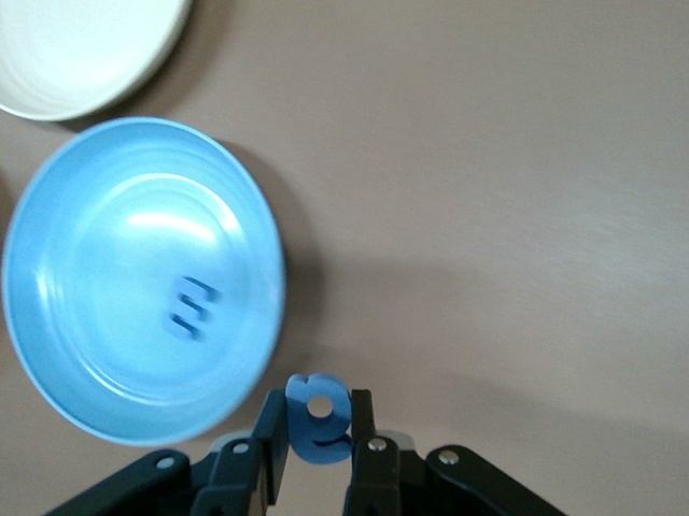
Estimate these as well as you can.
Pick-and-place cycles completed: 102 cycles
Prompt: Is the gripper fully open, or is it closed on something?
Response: Closed on an object

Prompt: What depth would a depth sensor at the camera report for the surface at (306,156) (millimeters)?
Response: 260 mm

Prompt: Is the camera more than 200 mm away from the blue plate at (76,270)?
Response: yep

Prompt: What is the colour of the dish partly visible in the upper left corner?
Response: The dish in the upper left corner is white.

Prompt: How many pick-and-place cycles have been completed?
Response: 102 cycles

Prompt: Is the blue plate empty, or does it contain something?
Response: The blue plate is empty.

